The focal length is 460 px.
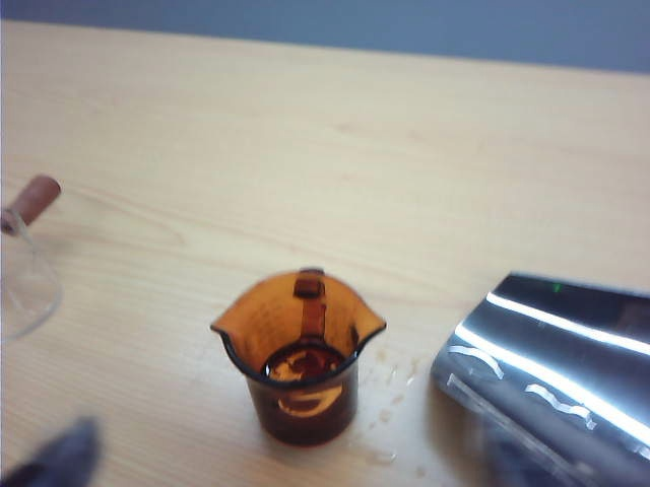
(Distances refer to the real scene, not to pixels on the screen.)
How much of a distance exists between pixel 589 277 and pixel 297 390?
0.207 meters

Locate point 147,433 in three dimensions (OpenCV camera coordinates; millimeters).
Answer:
(-86, 90, 218)

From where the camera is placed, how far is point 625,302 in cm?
22.7

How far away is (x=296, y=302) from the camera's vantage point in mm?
216

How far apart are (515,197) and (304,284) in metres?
0.207

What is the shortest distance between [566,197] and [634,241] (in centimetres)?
5.6

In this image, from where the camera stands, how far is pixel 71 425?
223mm

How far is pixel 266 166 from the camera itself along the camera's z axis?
1.282ft

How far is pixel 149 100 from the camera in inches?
19.49

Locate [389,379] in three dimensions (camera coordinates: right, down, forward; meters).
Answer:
(0.030, 0.070, 0.234)

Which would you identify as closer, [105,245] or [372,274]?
[372,274]

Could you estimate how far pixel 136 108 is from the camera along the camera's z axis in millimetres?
483

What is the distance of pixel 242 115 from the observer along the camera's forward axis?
462mm

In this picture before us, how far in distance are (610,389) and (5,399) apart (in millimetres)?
292

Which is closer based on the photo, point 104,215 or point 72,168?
point 104,215

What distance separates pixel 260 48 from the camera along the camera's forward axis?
60.2cm

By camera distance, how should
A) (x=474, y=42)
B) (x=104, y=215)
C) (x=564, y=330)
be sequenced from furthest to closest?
(x=474, y=42) > (x=104, y=215) > (x=564, y=330)

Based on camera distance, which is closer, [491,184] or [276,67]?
[491,184]

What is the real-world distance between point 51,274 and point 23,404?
96 millimetres

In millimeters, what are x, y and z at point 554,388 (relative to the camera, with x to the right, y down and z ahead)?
(102, 67, 212)

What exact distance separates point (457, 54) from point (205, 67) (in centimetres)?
30.0

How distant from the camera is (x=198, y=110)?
1.555ft

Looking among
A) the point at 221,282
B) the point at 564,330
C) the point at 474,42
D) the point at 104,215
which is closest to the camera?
the point at 564,330
